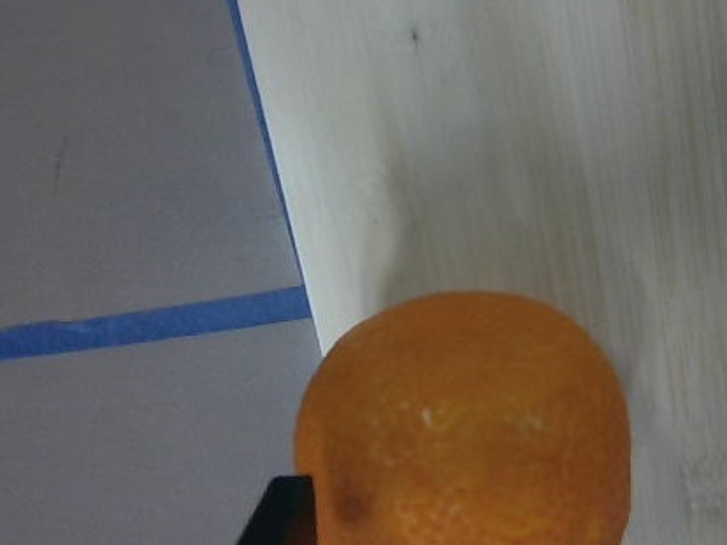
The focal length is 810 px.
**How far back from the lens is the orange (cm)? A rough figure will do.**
15 cm

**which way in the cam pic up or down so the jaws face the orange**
Up

